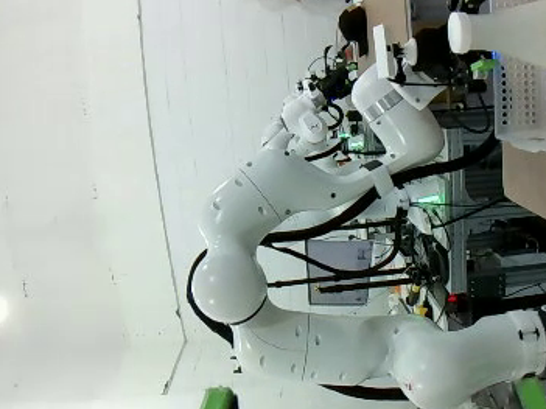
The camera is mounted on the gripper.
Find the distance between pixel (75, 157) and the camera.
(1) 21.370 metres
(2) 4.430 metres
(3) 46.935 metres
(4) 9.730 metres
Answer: (2) 4.430 metres
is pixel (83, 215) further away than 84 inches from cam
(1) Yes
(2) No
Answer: (1) Yes
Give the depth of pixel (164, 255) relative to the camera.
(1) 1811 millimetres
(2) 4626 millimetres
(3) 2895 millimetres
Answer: (2) 4626 millimetres
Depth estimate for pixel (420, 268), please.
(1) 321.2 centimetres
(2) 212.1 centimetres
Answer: (2) 212.1 centimetres
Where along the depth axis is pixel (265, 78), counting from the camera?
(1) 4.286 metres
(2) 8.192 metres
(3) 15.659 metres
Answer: (1) 4.286 metres
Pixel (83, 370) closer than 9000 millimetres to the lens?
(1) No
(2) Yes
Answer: (2) Yes
